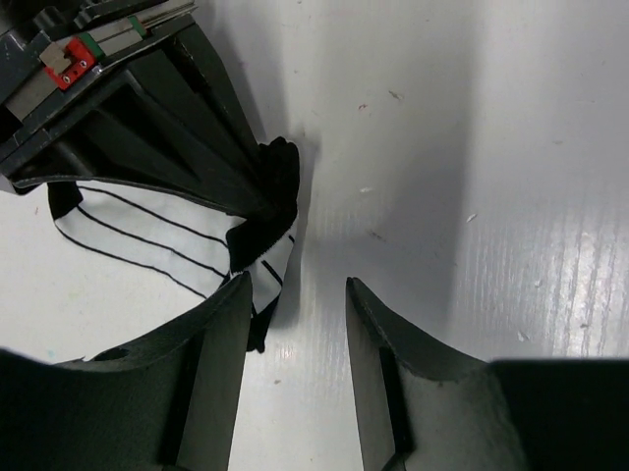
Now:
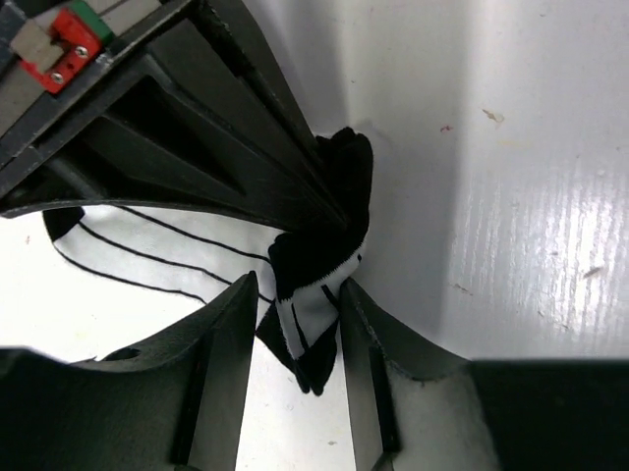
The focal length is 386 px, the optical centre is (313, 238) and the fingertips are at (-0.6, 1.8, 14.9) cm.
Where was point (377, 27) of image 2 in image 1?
[314, 31]
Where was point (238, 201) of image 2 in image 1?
[195, 187]
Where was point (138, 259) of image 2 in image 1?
[122, 237]
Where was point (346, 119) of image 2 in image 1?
[285, 108]
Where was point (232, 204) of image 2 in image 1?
[191, 189]
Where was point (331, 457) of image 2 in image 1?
[277, 393]
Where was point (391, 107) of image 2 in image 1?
[322, 93]
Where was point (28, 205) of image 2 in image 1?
[36, 177]
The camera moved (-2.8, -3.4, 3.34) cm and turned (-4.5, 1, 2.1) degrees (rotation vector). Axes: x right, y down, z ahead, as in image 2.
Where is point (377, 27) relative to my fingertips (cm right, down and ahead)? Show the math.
Same point in image 1: (314, 31)
Lens distortion: small
Corrected for the turn = (314, 31) rotated by (4.5, -1, -2.1) degrees = (299, -10)
Disparity in x = 299 - 377 = -78 px
Pixels from centre = 299 - 313 = -14 px
Depth = (focal length · move right - pixels from centre · move ahead) / disparity = (386 · (-2.8) - (-14) · 3.34) / (-78) = (-1080.8 - (-46.76)) / (-78) = -1034.04 / (-78) = 13.3 cm
Right of the camera = (x - centre x) · depth / focal length = (377 - 313) · 13.3 / 386 = 2.2 cm
Down from the camera = (y - centre y) · depth / focal length = (27 - 238) · 13.3 / 386 = -7.3 cm
From the fingertips = (right, down, depth) - fingertips = (2.2, -7.3, 13.3) - (-0.6, 1.8, 14.9) = (2.8, -9.1, -1.6) cm
Is that point where the fingertips would close? no
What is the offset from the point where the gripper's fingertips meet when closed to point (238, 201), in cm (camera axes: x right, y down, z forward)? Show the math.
Same point in image 1: (195, 187)
Lens distortion: small
Corrected for the turn = (195, 187) rotated by (4.5, -1, -2.1) degrees = (184, 160)
Disparity in x = 184 - 238 = -54 px
Pixels from centre = 184 - 313 = -129 px
Depth = (focal length · move right - pixels from centre · move ahead) / disparity = (386 · (-2.8) - (-129) · 3.34) / (-54) = (-1080.8 - (-430.86)) / (-54) = -649.94 / (-54) = 12.0 cm
Right of the camera = (x - centre x) · depth / focal length = (238 - 313) · 12.0 / 386 = -2.3 cm
Down from the camera = (y - centre y) · depth / focal length = (201 - 238) · 12.0 / 386 = -1.2 cm
From the fingertips = (right, down, depth) - fingertips = (-2.3, -1.2, 12.0) - (-0.6, 1.8, 14.9) = (-1.7, -3.0, -2.9) cm
Is that point where the fingertips would close? no
